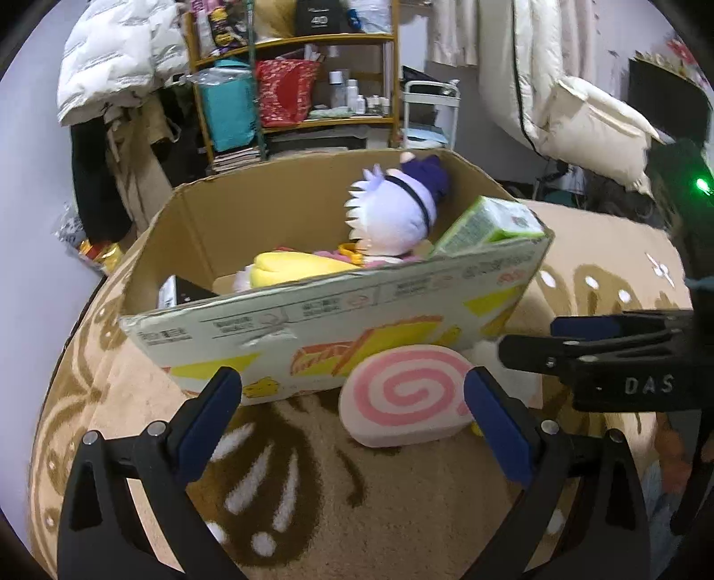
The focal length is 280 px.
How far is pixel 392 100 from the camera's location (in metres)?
0.794

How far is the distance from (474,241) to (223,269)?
0.226m

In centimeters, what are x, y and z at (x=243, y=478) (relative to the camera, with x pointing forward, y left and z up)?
(14.1, 7.2, -12.4)

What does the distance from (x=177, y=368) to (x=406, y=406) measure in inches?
4.85

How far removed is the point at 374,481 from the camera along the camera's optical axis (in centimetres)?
14.5

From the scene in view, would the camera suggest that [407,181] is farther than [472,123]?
No

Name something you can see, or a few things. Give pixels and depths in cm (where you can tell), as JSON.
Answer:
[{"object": "pink-swirl cushion", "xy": [406, 397], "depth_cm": 13.6}, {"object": "cardboard box", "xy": [313, 321], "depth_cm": 12.2}, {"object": "crowded wooden shelf", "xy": [338, 121], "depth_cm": 81.6}, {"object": "pale quilt", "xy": [580, 116]}, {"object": "yellow plush", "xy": [295, 272]}, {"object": "white trolley", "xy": [429, 112], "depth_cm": 96.4}]

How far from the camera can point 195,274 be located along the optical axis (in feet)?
0.693

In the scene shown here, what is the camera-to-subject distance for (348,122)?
0.823 meters

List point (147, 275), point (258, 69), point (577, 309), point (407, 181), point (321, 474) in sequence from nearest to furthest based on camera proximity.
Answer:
point (147, 275), point (321, 474), point (407, 181), point (577, 309), point (258, 69)

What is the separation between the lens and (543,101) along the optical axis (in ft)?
1.534

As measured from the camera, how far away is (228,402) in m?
0.093

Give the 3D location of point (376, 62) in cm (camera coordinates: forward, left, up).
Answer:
(84.2, -9.6, 94.4)

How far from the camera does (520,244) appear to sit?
127 millimetres

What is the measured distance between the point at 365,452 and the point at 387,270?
12.5 centimetres

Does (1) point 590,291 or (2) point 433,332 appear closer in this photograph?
(2) point 433,332

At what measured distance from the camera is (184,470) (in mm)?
56

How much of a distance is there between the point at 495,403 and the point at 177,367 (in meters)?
0.147
